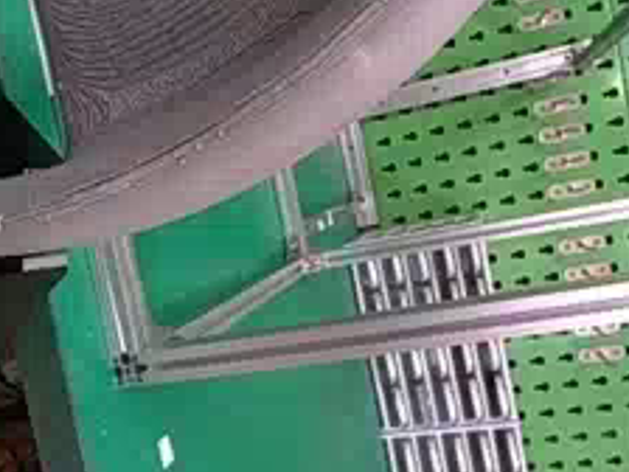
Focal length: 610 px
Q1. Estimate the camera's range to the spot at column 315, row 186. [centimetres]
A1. The range from the camera to the spot at column 315, row 186 is 90.7 cm.

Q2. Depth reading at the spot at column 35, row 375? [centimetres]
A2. The camera is separated from the spot at column 35, row 375 by 33.5 cm.

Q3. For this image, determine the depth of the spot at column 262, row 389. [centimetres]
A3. The range from the camera to the spot at column 262, row 389 is 59.0 cm.

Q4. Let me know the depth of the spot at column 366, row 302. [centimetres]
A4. From the viewpoint of this photo, the spot at column 366, row 302 is 102.6 cm away.

